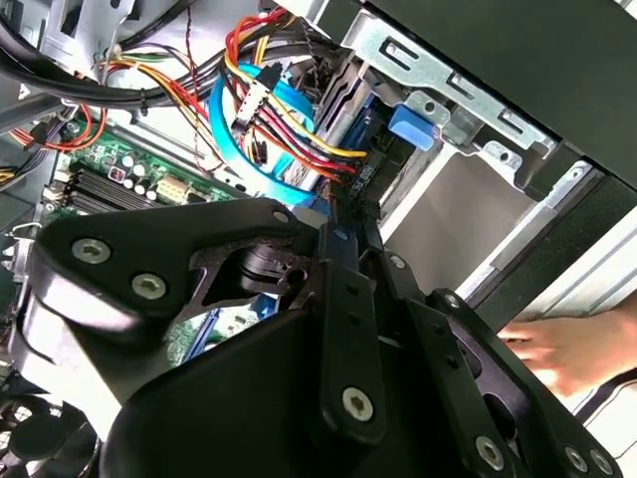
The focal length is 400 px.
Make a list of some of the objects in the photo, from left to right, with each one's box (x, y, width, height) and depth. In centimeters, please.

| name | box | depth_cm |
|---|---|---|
| black cooling fan | [0, 395, 98, 83] | 30.6 |
| black cable | [0, 17, 333, 93] | 17.6 |
| green motherboard | [43, 131, 199, 86] | 29.4 |
| black cable | [119, 0, 78, 51] | 26.0 |
| blue flat cable | [209, 64, 106, 142] | 16.0 |

